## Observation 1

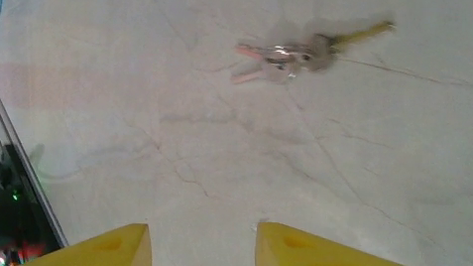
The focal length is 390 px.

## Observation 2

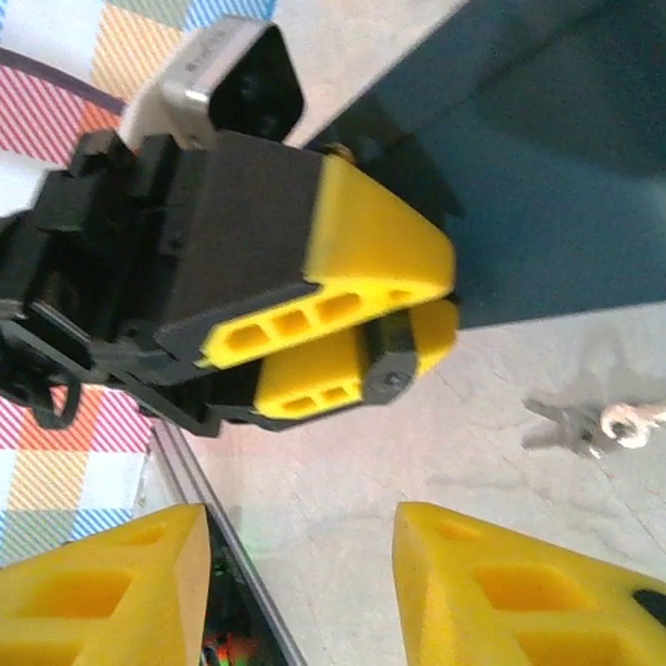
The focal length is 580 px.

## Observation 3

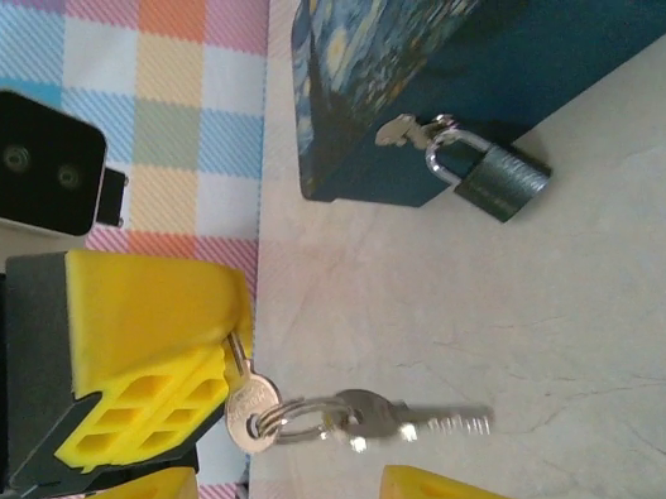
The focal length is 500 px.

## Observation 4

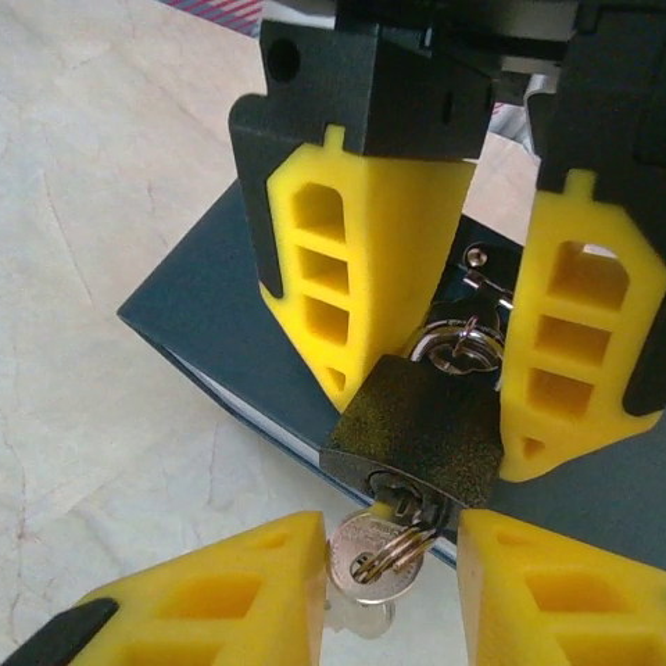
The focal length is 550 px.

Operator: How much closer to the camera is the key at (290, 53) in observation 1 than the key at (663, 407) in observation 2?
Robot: 37 mm
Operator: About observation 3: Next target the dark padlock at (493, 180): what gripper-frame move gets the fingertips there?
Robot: 91 mm to the right, 26 mm up, 150 mm forward
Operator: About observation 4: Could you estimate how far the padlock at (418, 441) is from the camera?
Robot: ~101 mm
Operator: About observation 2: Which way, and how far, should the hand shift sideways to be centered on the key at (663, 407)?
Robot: 136 mm to the right
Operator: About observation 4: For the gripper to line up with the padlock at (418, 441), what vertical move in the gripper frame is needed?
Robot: 10 mm up
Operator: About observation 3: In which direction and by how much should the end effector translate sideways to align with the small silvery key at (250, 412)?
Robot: 8 mm to the left
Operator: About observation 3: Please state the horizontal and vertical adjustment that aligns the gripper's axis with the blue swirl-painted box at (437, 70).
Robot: 56 mm to the right, 70 mm up
